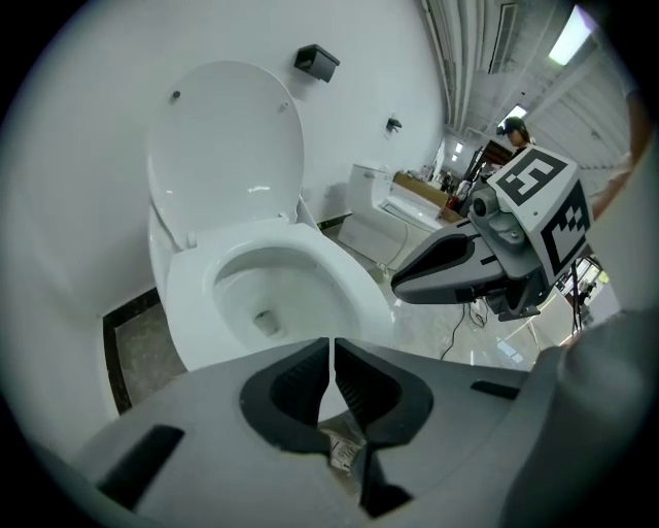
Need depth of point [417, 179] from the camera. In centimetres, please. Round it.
About 187 cm
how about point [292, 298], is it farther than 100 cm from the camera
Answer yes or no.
No
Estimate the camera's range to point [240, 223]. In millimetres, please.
About 360 mm
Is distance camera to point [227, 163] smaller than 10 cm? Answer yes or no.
No
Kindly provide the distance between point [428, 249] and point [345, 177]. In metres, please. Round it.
About 1.24 m
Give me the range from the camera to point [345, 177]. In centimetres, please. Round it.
About 120 cm
